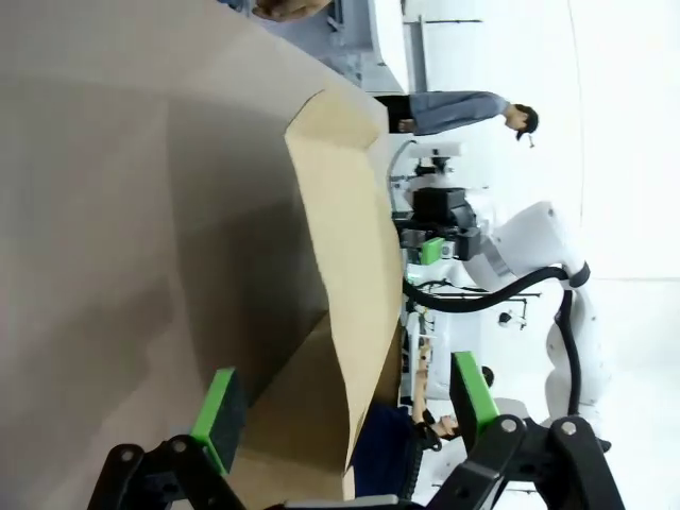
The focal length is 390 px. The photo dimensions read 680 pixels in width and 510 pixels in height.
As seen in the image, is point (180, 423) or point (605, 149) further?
point (605, 149)

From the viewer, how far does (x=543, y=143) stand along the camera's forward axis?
3.397 m

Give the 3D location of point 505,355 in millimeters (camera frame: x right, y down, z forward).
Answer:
(1364, 795, 3005)

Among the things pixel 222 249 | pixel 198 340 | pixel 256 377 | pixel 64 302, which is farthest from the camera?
pixel 256 377

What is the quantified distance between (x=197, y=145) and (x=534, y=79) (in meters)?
4.042

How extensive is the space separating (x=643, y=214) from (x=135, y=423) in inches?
175.70

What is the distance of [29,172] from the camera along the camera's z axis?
0.095 metres

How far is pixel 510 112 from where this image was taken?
87.53 inches

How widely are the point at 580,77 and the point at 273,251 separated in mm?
4120

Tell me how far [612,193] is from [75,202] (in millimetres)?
4297

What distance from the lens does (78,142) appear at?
0.114 metres

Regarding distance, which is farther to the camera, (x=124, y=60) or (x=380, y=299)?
(x=380, y=299)

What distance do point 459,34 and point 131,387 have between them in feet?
13.621

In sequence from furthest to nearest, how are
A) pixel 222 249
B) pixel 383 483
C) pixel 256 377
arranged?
pixel 383 483 → pixel 256 377 → pixel 222 249

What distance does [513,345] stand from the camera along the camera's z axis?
2963mm

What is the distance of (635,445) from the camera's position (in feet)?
8.265

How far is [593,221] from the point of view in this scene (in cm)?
340.2

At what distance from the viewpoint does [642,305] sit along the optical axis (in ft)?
11.153

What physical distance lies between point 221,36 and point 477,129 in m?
3.851

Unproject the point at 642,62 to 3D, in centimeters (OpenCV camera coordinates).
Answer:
(306.7, -204.5, 271.1)

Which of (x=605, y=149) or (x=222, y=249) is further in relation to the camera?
(x=605, y=149)

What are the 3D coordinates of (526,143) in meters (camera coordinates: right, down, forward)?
(1.832, -1.175, 3.458)

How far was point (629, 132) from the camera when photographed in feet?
9.884
